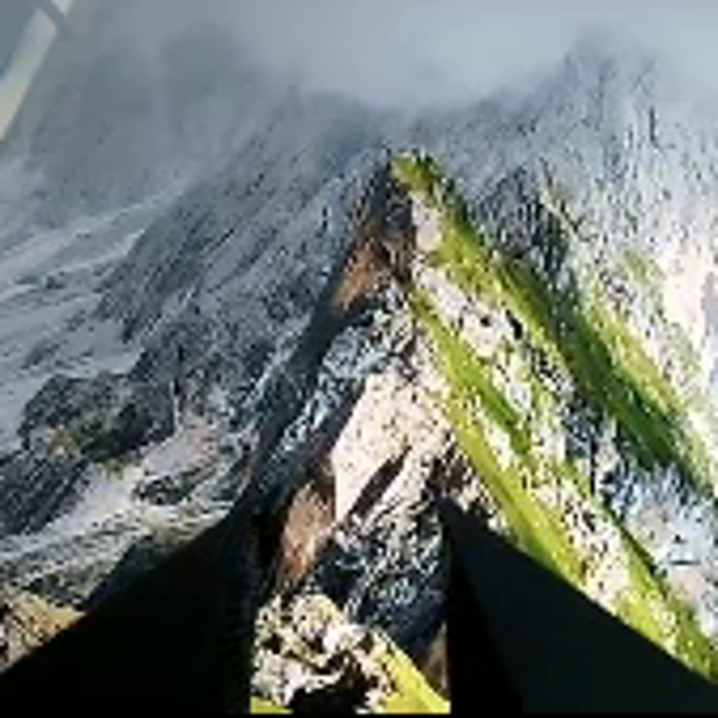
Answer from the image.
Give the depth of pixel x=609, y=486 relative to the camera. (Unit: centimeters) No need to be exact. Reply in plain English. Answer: In this image, the depth of pixel x=609, y=486 is roughly 57 centimeters.
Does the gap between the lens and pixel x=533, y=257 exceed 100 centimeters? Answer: No.
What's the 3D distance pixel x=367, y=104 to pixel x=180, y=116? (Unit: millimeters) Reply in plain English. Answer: Between pixel x=367, y=104 and pixel x=180, y=116, the distance is 148 millimeters.
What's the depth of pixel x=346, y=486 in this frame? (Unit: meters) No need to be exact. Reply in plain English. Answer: From the lens, pixel x=346, y=486 is about 0.61 meters away.
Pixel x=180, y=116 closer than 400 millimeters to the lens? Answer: No.
